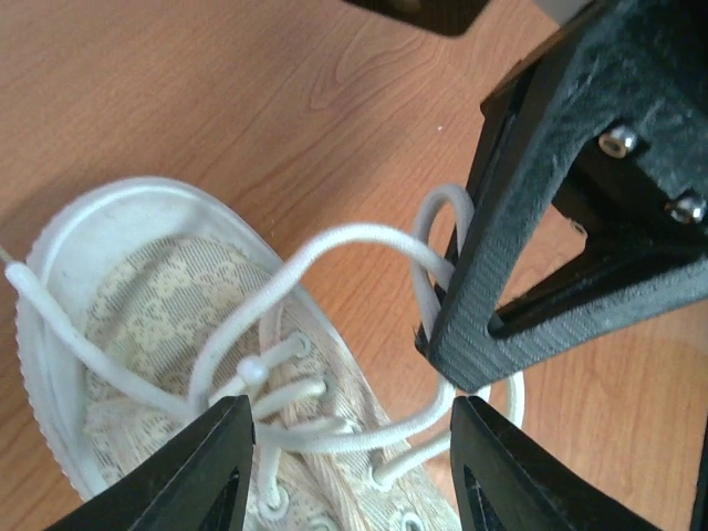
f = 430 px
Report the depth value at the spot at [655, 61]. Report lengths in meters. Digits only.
0.081

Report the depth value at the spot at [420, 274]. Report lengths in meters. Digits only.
0.112

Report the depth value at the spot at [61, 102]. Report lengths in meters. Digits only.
0.188

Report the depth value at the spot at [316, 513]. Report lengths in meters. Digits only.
0.119

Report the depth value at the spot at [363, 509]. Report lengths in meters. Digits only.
0.116

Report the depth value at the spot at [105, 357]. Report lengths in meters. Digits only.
0.122

